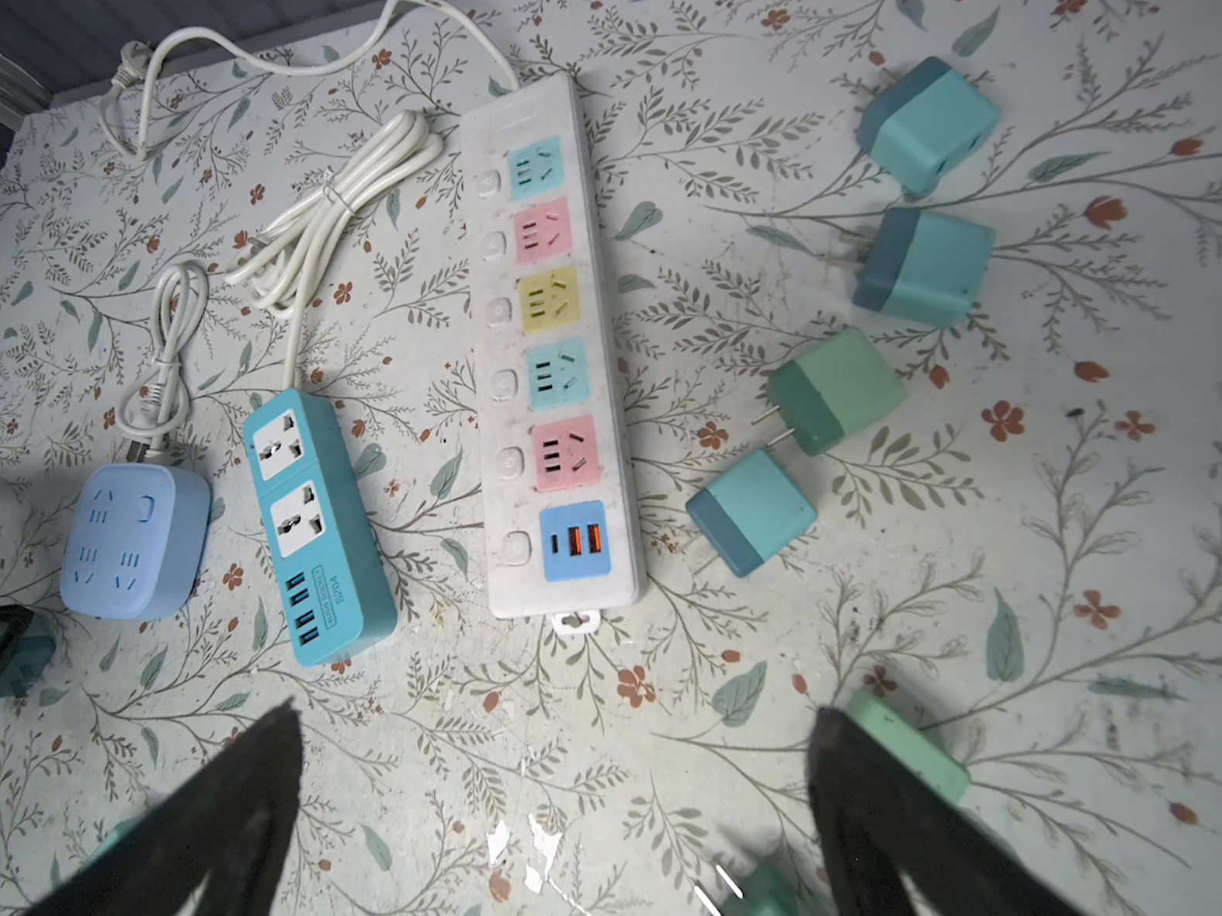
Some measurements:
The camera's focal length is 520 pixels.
Find the true width of the long white strip at (555,348). 8.0 cm.
How long does the long white strip at (555,348) measure from end to end? 30.3 cm.
How far from the camera would you say the long white strip at (555,348) is? 28.5 cm.
Distance from the teal power strip at (318,525) to the long white strip at (555,348)? 17.2 cm.
